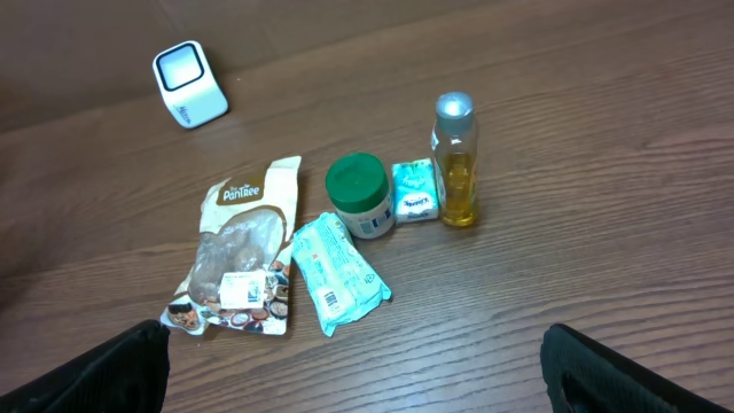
Query: Tell me the distance from the camera to the brown PanTree pouch seen at (233, 290). [centimeters]
Result: about 40.8 centimeters
Query: More than 4 centimeters wide: is that true of the green-lidded jar seen at (358, 182)? Reply YES or NO.
Result: YES
Query: Roughly how long would you say the green-lidded jar seen at (358, 182) is in centimeters?
Result: about 9.7 centimeters
